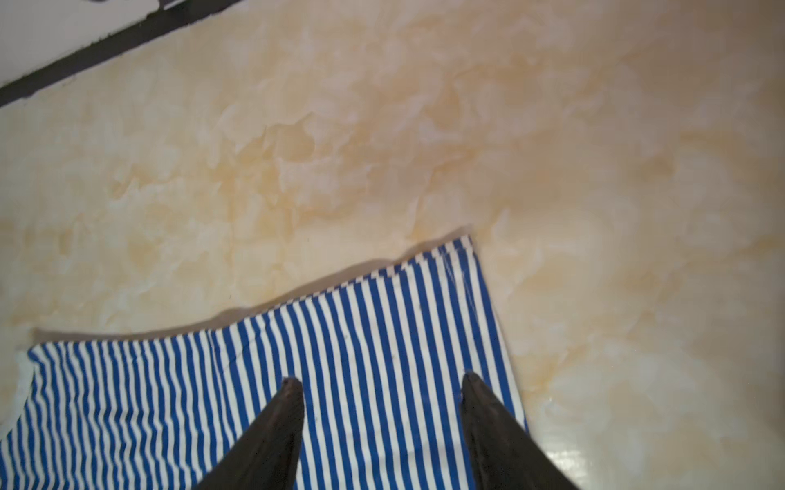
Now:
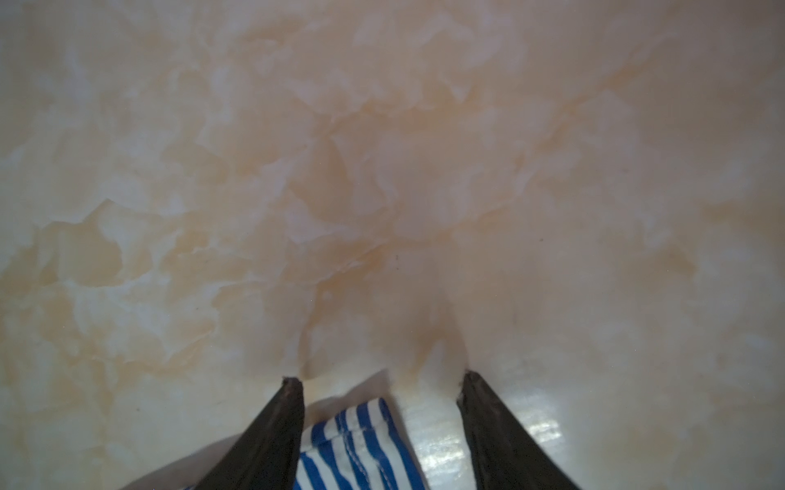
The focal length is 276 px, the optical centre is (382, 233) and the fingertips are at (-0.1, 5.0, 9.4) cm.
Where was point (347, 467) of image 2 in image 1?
[443, 275]
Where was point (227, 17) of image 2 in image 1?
[399, 14]
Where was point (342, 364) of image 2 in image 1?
[443, 218]
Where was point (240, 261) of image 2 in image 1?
[387, 152]
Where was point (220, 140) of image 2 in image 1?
[386, 81]
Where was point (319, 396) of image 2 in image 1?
[426, 238]
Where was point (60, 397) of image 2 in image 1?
[260, 230]
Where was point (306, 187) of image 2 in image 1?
[433, 110]
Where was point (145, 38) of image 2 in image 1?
[350, 24]
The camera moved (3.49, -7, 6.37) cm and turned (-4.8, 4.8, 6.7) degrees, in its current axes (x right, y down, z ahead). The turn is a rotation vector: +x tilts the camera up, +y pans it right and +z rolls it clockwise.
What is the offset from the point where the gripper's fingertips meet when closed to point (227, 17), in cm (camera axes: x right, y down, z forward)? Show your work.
Same point in image 1: (399, 14)
Lens distortion: small
With the camera's turn undone = (399, 14) rotated by (4.8, -4.8, -6.7) degrees = (347, -26)
Shift in x = 347 - 227 = 120 px
Pixels from centre = 347 - 382 = -35 px
Depth = (focal length × move right - pixels from centre × move ahead) / shift = (276 × 3.49 - (-35) × 6.37) / 120 = (963.24 - (-222.95)) / 120 = 1186.19 / 120 = 9.9 cm
Right of the camera ≈ -5.6 cm
Down from the camera ≈ -7.3 cm
From the fingertips = (right, down, depth) - fingertips = (-5.6, -7.3, 9.9) - (-0.1, 5.0, 9.4) = (-5.5, -12.3, 0.5) cm
Between the fingers? no
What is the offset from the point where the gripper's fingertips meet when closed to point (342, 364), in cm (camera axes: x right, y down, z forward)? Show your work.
Same point in image 1: (443, 218)
Lens distortion: small
With the camera's turn undone = (443, 218) rotated by (4.8, -4.8, -6.7) degrees = (416, 189)
Shift in y = 189 - 364 = -175 px
Pixels from centre = 189 - 233 = -44 px
Depth = (focal length × move down - pixels from centre × move ahead) / shift = (276 × (-7) - (-44) × 6.37) / (-175) = (-1932 - (-280.28)) / (-175) = -1651.72 / (-175) = 9.4 cm
Right of the camera ≈ -1.3 cm
Down from the camera ≈ 4.2 cm
From the fingertips = (right, down, depth) - fingertips = (-1.3, 4.2, 9.4) - (-0.1, 5.0, 9.4) = (-1.2, -0.8, 0.0) cm
Between the fingers? yes
